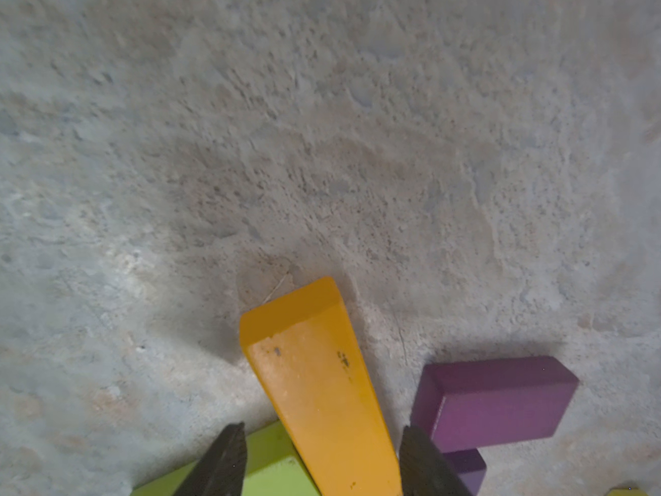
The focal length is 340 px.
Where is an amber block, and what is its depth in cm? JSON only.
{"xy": [320, 398], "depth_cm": 9.5}
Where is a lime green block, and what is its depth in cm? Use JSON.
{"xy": [272, 482], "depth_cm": 10.8}
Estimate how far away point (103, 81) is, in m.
0.071
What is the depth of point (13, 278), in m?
0.082
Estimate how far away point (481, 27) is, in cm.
8.4
